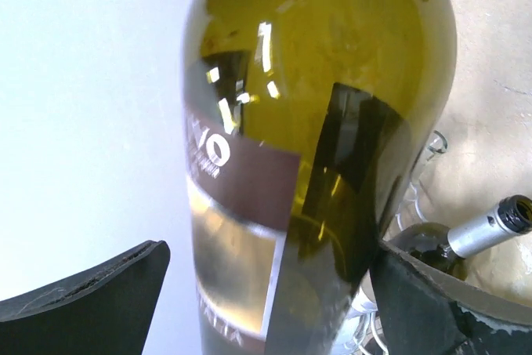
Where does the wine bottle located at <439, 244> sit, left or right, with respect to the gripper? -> Right
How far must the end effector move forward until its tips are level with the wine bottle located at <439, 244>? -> About 3.5 inches
